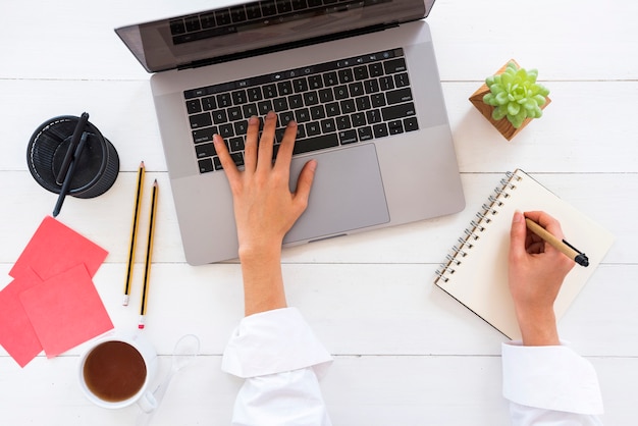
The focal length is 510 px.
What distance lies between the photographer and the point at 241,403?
29.2 inches

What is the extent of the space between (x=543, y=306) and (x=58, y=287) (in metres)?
0.74

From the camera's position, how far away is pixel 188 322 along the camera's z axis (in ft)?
2.64

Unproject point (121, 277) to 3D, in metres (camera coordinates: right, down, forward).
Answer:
(-0.31, 0.10, 0.81)

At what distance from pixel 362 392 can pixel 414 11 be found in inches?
22.8

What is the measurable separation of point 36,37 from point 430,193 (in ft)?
2.18

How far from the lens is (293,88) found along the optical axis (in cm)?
76

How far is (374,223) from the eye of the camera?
775 millimetres

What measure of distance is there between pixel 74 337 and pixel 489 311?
2.12 feet

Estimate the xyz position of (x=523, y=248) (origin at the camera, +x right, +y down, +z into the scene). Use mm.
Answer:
(304, 52, 765)

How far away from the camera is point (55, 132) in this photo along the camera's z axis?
0.75 m

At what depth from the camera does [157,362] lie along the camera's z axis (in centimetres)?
79

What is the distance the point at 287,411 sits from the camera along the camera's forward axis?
28.6 inches

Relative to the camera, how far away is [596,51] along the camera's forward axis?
83 cm

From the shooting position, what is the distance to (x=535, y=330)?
2.48 feet

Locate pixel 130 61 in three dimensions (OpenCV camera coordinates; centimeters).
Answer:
(-30, -24, 81)

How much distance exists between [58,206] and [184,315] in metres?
0.25

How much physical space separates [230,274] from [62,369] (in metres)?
0.30
